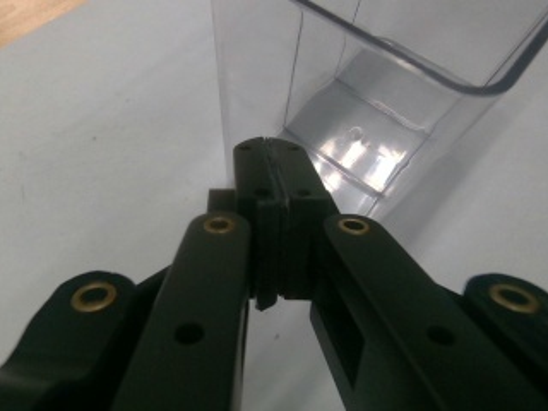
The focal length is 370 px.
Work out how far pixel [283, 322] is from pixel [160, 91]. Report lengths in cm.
12.3 centimetres

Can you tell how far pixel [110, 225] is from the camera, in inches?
5.8 inches

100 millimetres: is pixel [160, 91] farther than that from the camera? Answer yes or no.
Yes

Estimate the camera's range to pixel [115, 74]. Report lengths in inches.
7.2 inches

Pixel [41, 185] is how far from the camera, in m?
0.153 metres

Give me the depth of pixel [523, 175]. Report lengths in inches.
6.7 inches

